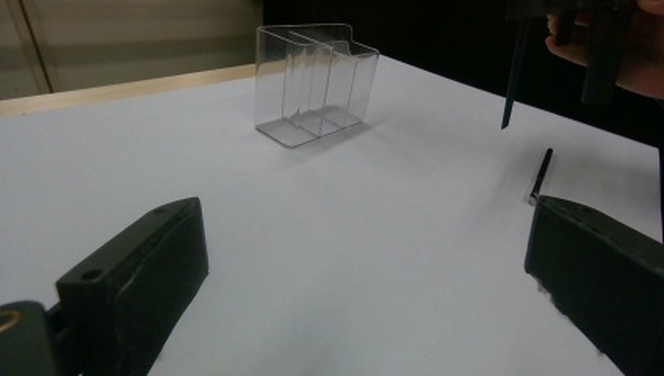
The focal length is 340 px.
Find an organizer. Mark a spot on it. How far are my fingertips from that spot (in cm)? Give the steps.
Where the fingertips would meet: at (361, 210), depth ≈ 11.4 cm
Organizer: at (313, 66), depth ≈ 30.5 cm
Forward = object depth − fingertip depth = 30.5 − 11.4 = 19.1 cm
Right of the fingertips ≈ -2.6 cm
Down from the fingertips ≈ -11.7 cm
Straight-line distance = √(forward² + right² + down²) = √(19.1² + (-2.6)² + (-11.7)²) = 22.5 cm
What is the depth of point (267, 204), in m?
0.265
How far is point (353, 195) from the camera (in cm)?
29.3
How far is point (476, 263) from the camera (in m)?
0.248
